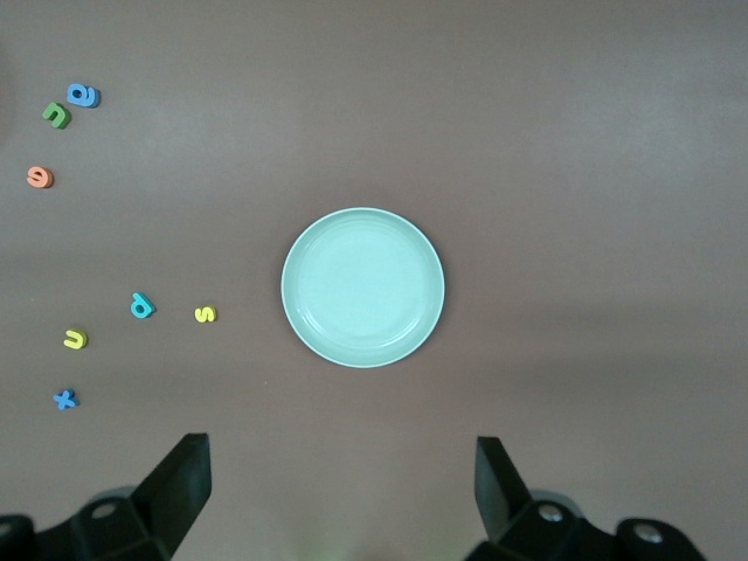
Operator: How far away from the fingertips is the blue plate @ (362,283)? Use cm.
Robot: 40.8 centimeters, roughly.
